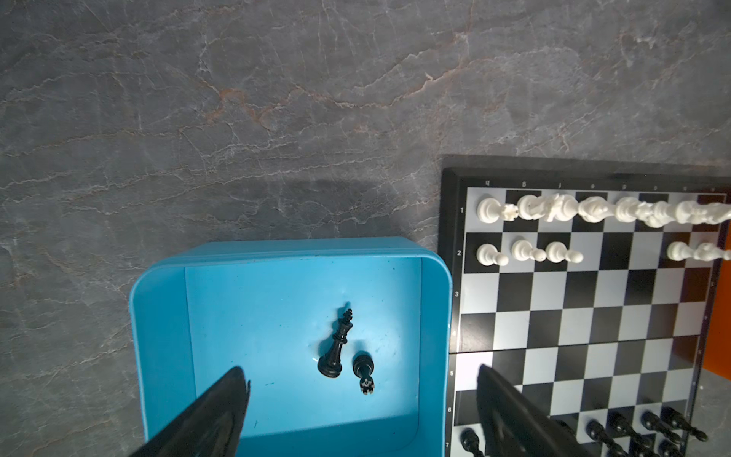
> gripper left or right of the shallow blue plastic tray @ [242, 303]?
right
> which way from the tiny glossy black chessman @ [328, 364] is the gripper in the image, left or right?
right
